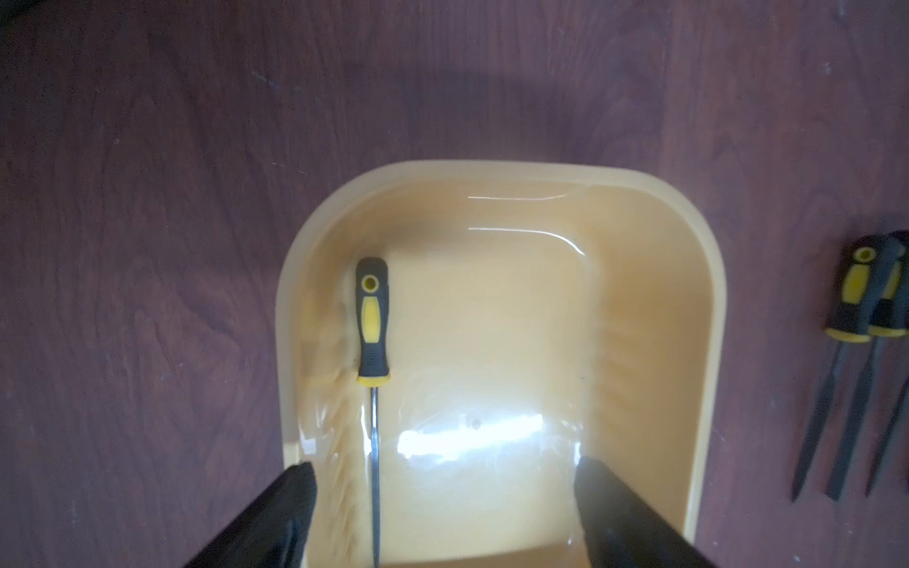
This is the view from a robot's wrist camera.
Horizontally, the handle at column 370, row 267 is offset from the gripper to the left.
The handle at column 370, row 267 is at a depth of 6.2 inches.
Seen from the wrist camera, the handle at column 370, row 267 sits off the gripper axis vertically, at 1.1 inches up.
